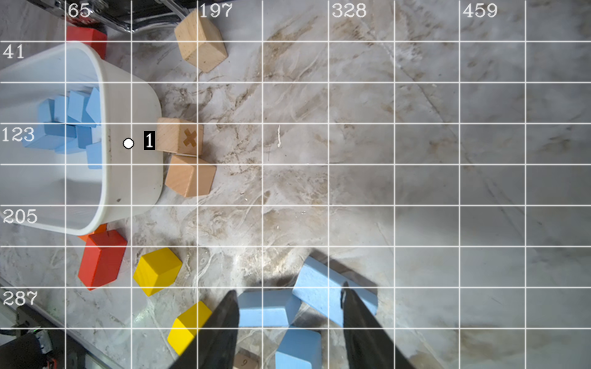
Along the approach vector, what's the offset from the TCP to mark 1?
Approximately 120 mm.
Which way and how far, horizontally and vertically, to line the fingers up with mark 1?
Left 150 mm; up 34 mm.
